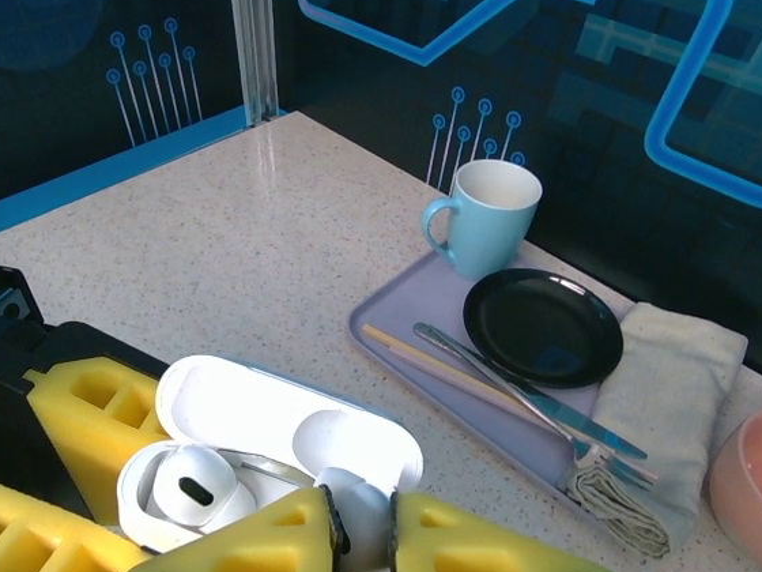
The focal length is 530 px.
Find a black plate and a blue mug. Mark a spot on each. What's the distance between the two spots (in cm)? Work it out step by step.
Black plate: at (540, 324), depth ≈ 51.5 cm
Blue mug: at (513, 195), depth ≈ 53.0 cm
Difference in the image plane ≈ 13.1 cm
Depth difference = 53.0 - 51.5 = 1.5 cm
Straight-line distance = √(difference in the image plane² + depth difference²) = √(13.1² + 1.5²) = 13.2 cm
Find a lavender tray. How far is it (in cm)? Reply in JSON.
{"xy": [429, 293], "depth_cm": 55.0}
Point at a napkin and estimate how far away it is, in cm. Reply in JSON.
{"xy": [661, 398], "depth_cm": 45.0}
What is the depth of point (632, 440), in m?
0.43
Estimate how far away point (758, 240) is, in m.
0.46
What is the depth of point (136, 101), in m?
0.70
